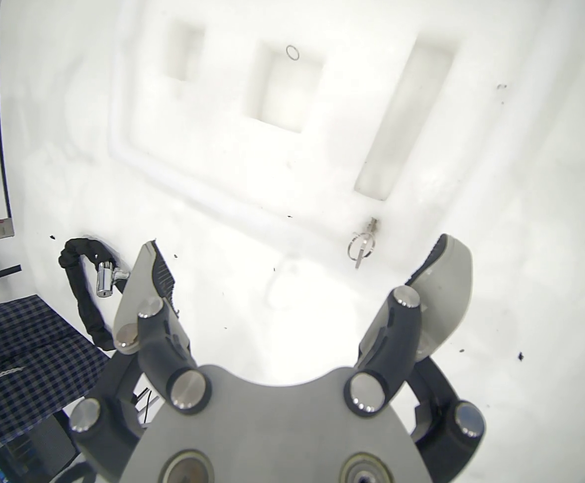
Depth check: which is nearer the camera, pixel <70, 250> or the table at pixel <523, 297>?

the table at pixel <523, 297>

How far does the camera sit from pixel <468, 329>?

approximately 19 cm

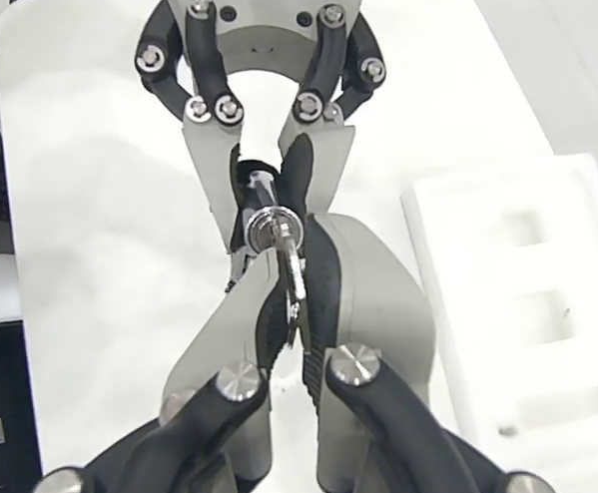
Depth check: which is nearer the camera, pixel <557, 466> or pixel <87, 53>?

pixel <557, 466>

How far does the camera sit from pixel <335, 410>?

approximately 9 cm

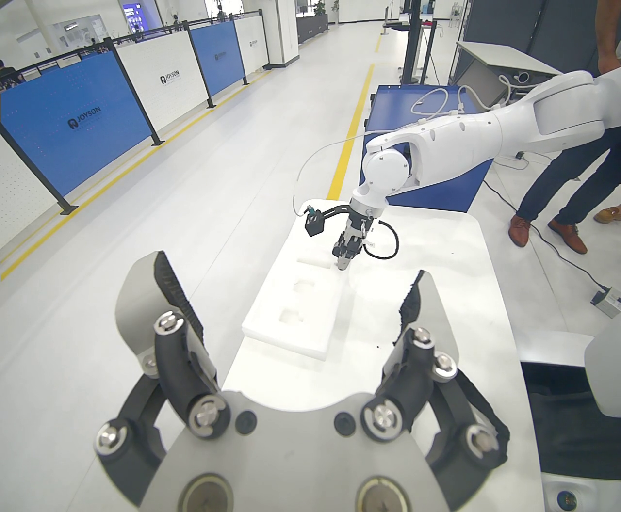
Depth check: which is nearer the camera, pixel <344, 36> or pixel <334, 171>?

pixel <334, 171>

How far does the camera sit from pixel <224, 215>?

approximately 188 cm

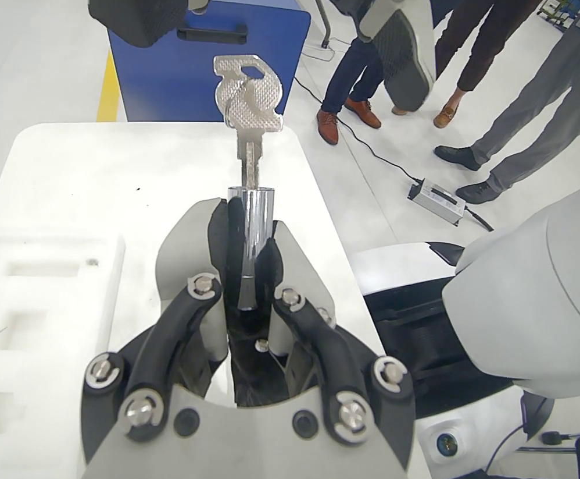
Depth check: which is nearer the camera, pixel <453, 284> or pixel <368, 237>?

pixel <453, 284>

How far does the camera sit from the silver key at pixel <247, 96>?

approximately 11 cm

